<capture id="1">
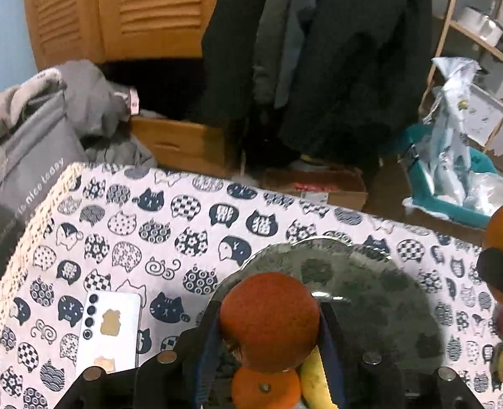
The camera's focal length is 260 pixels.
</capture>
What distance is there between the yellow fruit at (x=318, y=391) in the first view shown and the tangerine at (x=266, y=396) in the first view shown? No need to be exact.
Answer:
Approx. 44 mm
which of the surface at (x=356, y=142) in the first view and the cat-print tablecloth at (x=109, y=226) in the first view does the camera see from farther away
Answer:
The surface at (x=356, y=142) in the first view
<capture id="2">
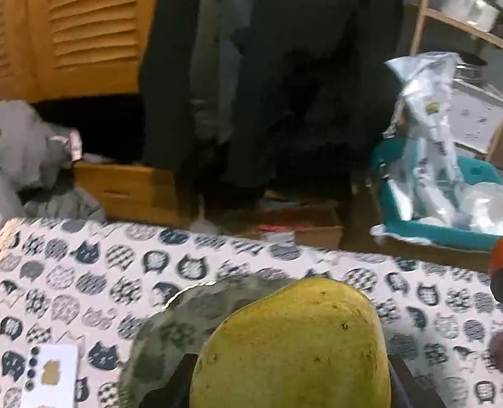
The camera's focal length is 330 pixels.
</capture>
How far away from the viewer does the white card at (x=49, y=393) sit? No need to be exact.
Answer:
Approx. 261 mm
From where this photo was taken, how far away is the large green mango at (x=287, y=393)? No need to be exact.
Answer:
Approx. 66 mm
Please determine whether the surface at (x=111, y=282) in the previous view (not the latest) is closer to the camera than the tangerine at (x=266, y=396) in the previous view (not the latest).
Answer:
No
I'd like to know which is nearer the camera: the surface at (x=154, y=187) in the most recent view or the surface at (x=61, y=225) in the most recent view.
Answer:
The surface at (x=61, y=225) in the most recent view
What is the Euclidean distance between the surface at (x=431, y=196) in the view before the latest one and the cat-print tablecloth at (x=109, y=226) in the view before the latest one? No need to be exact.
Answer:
Approx. 552 mm
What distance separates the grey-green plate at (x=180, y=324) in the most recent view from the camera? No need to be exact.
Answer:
Approx. 348 mm
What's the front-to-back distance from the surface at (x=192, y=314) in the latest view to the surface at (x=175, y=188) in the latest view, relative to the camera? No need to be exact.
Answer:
Approx. 473 mm
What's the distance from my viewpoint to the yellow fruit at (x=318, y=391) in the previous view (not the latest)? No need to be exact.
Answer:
Approx. 167 mm
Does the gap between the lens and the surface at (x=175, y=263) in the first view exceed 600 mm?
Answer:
No
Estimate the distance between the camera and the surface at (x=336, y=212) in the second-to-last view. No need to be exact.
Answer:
Approx. 338 mm
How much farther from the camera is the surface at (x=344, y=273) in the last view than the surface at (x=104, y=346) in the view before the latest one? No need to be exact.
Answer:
167 mm
